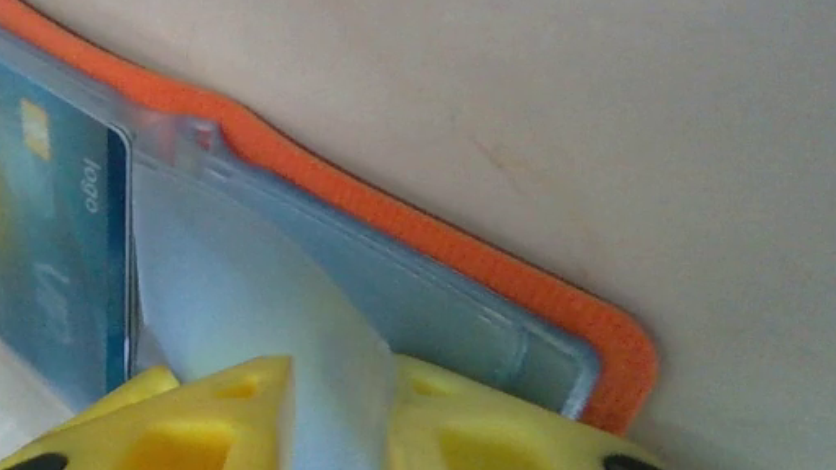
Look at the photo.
### my fingertips and the teal credit card near <46, 164>, less than 30 millimetres apart? True or false?
False.

